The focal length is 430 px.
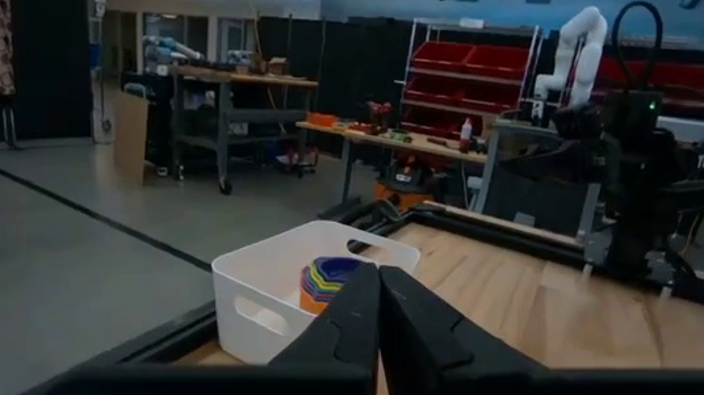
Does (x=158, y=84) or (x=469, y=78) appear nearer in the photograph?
(x=158, y=84)

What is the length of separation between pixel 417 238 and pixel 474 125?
3241 millimetres

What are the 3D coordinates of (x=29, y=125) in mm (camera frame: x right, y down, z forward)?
(-3369, -755, 4366)

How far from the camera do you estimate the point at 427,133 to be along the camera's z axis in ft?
13.065

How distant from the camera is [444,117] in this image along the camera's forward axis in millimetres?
4255

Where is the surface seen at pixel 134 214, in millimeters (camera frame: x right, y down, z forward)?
(-1534, 121, 2957)

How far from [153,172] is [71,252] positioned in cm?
172.2

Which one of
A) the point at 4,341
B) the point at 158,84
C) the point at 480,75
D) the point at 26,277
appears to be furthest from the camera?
the point at 480,75

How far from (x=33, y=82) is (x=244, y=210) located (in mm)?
2916

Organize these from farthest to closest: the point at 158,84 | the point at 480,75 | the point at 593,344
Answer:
the point at 480,75, the point at 158,84, the point at 593,344

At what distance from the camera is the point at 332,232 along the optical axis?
509 mm

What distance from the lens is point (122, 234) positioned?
8.609 feet

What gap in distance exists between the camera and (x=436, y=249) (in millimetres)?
696

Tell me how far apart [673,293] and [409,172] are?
2.525 meters

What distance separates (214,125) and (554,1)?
12.890 ft

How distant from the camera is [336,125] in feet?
11.162

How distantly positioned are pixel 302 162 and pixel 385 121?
56.22 inches

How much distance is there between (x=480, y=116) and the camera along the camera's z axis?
3.988m

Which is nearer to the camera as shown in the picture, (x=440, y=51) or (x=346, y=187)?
(x=346, y=187)

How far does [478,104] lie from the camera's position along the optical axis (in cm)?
411.0

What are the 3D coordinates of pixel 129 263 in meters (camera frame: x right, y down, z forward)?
(-1.222, 0.360, 2.288)

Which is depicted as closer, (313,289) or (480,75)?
(313,289)

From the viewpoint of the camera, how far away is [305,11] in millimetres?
5353
